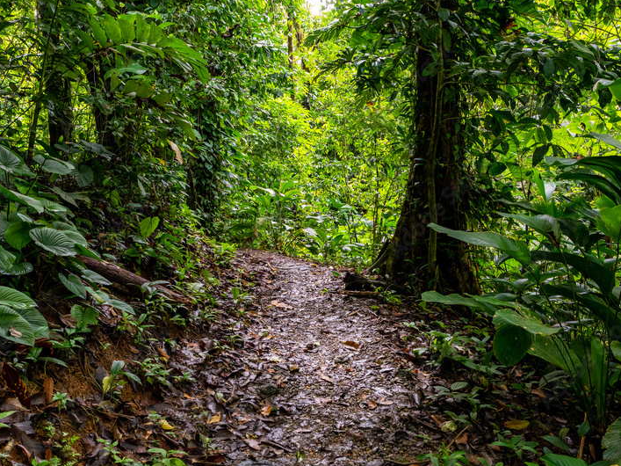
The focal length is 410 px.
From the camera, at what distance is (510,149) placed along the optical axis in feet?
13.4

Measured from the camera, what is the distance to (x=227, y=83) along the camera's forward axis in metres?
5.70

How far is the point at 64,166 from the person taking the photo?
2326 millimetres

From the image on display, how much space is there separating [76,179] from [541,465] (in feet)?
10.2

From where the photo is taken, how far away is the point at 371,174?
23.0 feet

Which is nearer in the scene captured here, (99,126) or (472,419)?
(472,419)

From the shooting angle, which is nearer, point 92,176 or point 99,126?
point 92,176

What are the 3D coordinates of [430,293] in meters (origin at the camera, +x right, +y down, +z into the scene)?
(0.59, 0.29, 1.97)

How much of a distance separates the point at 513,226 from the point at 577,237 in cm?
223

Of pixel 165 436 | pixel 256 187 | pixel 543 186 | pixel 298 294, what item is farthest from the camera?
pixel 256 187

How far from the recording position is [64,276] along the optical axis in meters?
2.21

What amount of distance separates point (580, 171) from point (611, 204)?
0.99 ft

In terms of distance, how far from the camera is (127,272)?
3.06 meters

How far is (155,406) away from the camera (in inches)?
93.5

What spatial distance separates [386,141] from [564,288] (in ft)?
15.9

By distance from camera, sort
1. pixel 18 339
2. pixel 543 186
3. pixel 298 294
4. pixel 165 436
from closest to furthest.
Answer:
pixel 18 339, pixel 165 436, pixel 543 186, pixel 298 294

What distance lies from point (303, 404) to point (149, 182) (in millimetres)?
2119

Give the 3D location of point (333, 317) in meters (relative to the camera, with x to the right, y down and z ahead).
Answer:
(0.24, 0.85, 4.12)

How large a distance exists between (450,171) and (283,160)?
573 cm

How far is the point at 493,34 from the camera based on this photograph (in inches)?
134

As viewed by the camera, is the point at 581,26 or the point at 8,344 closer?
the point at 8,344

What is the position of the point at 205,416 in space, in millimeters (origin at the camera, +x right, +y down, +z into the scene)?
(-607, 1068, 2468)

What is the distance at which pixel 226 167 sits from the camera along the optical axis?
6646 mm
